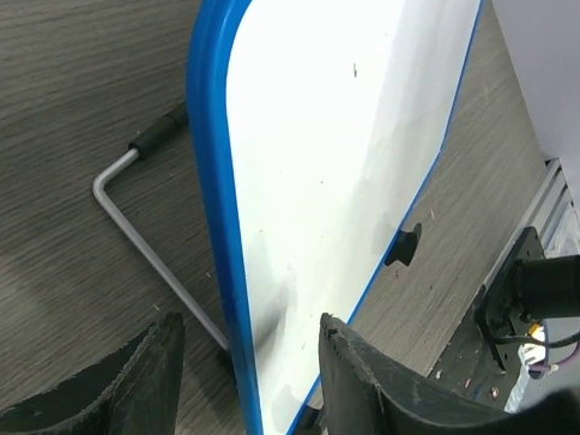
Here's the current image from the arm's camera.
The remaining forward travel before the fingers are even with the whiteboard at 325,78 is 3.2 cm.
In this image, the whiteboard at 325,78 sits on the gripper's right.
